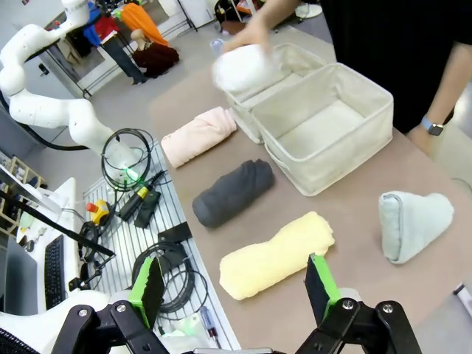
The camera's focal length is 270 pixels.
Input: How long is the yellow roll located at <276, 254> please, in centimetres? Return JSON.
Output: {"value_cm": 24.2}
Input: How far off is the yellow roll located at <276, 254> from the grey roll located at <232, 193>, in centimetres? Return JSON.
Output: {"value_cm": 18.6}
